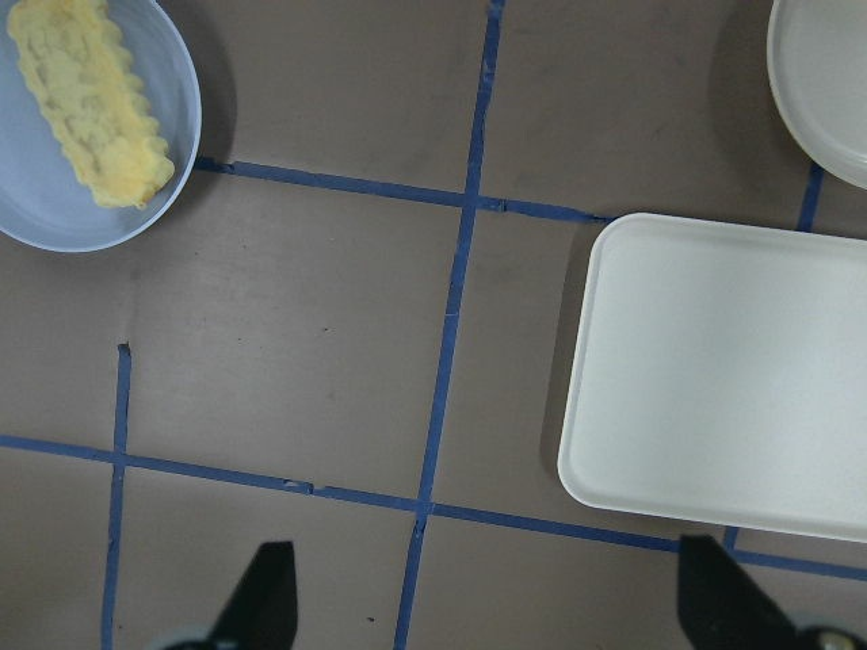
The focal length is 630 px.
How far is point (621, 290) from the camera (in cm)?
45.4
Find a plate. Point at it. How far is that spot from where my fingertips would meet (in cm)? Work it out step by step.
Where the fingertips would meet: pixel (482, 551), depth ≈ 16.0 cm
Plate: pixel (718, 405), depth ≈ 46.3 cm
Forward = object depth - fingertip depth = 46.3 - 16.0 = 30.3 cm
Right of the fingertips ≈ 19.6 cm
Down from the fingertips ≈ 0.2 cm
Total distance = sqrt(forward^2 + right^2 + down^2) = sqrt(30.3^2 + 19.6^2 + 0.2^2) = 36.1 cm
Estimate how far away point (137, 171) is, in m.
0.426
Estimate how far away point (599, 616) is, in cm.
49.7
